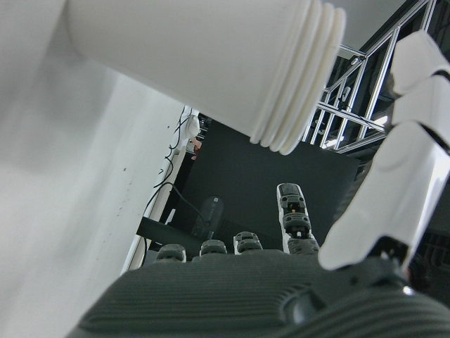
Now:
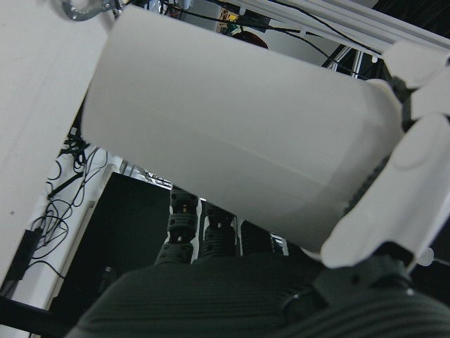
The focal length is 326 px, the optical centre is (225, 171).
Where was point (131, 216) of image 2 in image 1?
[235, 153]
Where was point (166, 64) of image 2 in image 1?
out of view
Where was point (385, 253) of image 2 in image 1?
on the gripper
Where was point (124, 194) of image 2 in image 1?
[228, 132]
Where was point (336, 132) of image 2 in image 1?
out of view
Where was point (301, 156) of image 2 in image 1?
out of view
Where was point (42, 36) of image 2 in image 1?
out of view
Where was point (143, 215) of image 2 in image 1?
[246, 152]
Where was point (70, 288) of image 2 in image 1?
[181, 214]
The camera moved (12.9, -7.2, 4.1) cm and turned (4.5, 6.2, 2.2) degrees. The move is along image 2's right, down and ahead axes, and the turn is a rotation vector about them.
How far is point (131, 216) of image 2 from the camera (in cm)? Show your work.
Match in image 1: (235, 153)
Lens distortion: small
With the camera's turn undone = (235, 153) rotated by (-4.5, -6.2, -2.2) degrees = (199, 179)
Disparity in x = 199 - 131 = 68 px
Pixels from centre = 199 - 225 = -26 px
Depth = (focal length * move right - pixels from centre * move ahead) / disparity = (326 * 12.9 - (-26) * 4.1) / 68 = (4205.4 - (-106.6)) / 68 = 4312 / 68 = 63.4 cm
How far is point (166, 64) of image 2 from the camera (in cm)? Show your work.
Match in image 1: out of view, so can't triangulate
Depth by eye ≈ 10.6 cm
